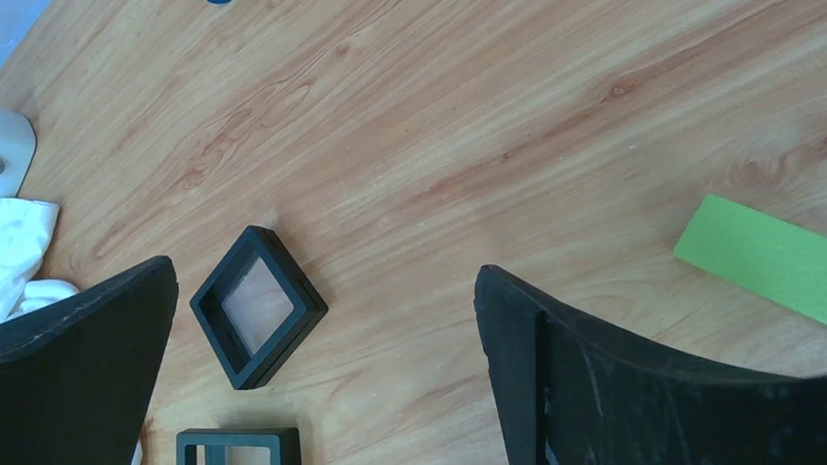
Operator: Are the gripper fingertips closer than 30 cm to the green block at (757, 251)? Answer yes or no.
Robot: yes
